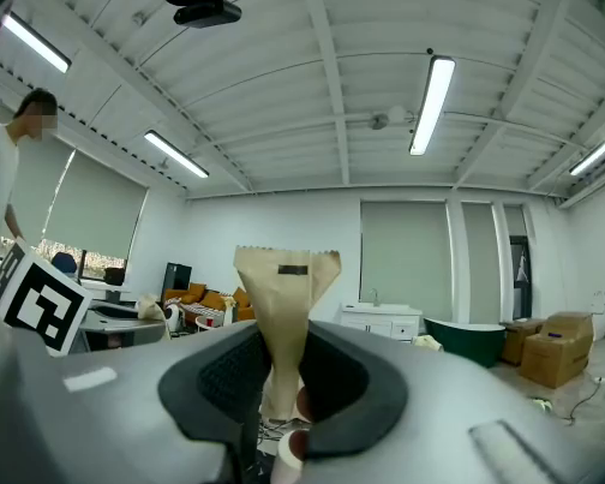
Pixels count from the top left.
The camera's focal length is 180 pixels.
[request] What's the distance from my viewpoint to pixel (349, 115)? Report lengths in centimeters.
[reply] 160.9 cm.
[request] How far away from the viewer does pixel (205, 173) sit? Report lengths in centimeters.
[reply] 249.0 cm.
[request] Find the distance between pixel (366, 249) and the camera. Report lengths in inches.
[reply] 113.9 in.
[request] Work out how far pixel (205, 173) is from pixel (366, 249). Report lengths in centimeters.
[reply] 284.7 cm.
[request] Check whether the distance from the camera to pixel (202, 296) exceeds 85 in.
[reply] Yes.
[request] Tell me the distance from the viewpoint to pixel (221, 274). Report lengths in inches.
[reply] 131.2 in.
